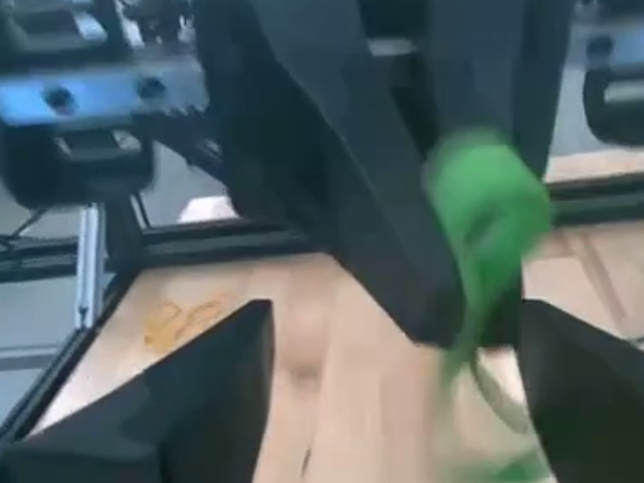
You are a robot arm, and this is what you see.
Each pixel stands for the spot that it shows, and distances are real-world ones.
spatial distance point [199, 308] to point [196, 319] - 0.7 in
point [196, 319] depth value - 22.8 in
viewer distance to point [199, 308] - 23.4 in
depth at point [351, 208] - 3.6 in
